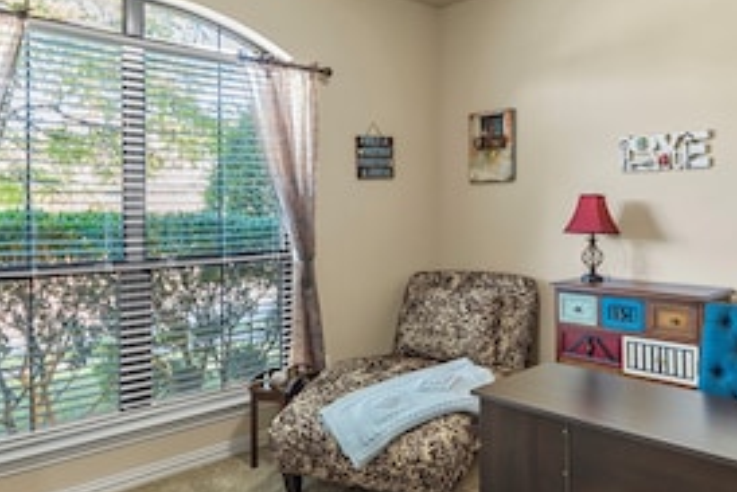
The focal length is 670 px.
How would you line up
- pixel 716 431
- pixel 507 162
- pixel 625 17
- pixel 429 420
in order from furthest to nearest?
1. pixel 507 162
2. pixel 625 17
3. pixel 429 420
4. pixel 716 431

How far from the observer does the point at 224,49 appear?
3.67 metres

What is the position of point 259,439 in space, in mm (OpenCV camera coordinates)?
(-569, 1028, 3792)

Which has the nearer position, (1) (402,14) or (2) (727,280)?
(2) (727,280)

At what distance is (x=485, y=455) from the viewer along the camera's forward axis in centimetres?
230

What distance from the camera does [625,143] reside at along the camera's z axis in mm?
3645

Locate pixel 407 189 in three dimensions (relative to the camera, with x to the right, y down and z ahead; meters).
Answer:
(0.28, -0.40, 4.54)

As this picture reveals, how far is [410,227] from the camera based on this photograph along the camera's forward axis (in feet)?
15.0

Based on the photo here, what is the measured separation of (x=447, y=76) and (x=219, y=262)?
6.84 ft

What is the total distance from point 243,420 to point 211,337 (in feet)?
1.63

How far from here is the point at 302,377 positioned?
3.71 m

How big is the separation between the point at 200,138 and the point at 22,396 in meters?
1.46

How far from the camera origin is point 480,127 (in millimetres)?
4426

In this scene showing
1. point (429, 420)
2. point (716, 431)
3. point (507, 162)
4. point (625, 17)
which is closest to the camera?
point (716, 431)

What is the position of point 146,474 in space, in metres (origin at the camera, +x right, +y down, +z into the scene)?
(-1.06, 1.10, 3.47)

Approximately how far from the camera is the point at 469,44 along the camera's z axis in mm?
4480

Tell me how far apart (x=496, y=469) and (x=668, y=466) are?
0.59 m

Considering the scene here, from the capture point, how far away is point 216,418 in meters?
3.70

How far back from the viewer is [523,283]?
13.4ft

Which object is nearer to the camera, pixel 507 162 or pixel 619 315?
pixel 619 315

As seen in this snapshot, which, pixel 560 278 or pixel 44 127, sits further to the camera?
pixel 560 278

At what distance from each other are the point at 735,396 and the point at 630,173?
1622 millimetres

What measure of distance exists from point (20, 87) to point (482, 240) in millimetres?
2792
